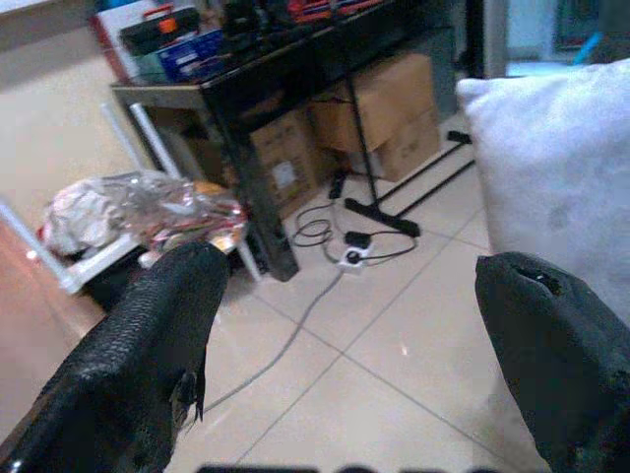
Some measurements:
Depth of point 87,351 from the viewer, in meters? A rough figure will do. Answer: 0.06
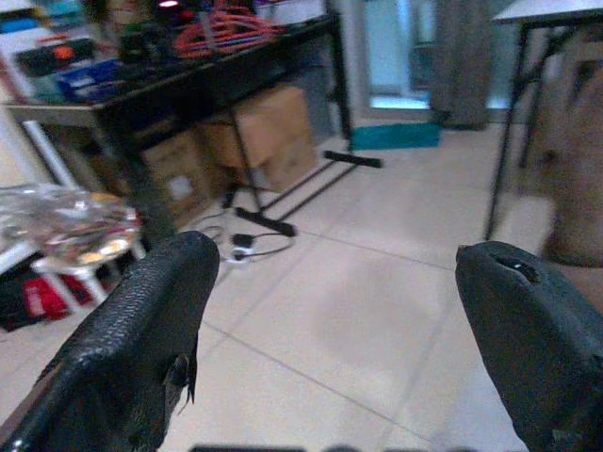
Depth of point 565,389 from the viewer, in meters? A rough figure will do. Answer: 0.06
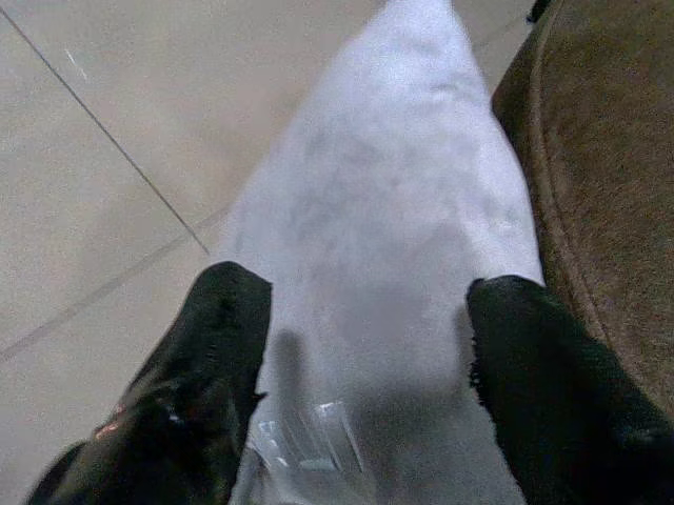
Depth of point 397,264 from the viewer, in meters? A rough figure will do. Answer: 0.13
